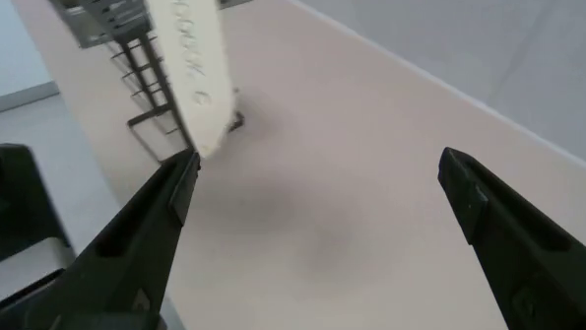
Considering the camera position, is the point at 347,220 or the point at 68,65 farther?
the point at 68,65

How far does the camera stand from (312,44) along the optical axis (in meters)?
0.603

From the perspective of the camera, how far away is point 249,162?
0.443 m

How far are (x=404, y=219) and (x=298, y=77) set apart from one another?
0.973 feet

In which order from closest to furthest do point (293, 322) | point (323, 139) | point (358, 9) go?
1. point (293, 322)
2. point (323, 139)
3. point (358, 9)

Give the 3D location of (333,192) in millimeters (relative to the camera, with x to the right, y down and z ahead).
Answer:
(51, 35, 407)

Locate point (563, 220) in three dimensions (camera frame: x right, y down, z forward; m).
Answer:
(0.331, 0.067, 0.385)

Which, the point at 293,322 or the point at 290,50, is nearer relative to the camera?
the point at 293,322

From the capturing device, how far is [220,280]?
0.348 metres

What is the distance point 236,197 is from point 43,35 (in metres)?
0.612

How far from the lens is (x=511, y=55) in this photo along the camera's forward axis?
0.486 m

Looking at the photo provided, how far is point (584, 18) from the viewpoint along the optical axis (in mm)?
400

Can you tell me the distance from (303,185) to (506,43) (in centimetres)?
38.4

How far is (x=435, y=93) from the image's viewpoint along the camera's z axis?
0.513 meters

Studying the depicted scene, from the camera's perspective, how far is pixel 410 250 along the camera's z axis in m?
0.357

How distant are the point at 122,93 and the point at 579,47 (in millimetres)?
680

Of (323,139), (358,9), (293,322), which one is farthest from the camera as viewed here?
(358,9)

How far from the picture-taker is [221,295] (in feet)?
1.112

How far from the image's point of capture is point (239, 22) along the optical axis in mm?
665

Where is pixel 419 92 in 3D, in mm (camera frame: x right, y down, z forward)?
(202, -117, 514)

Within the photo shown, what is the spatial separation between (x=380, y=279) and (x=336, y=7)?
0.579 meters

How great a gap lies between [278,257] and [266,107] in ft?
0.795
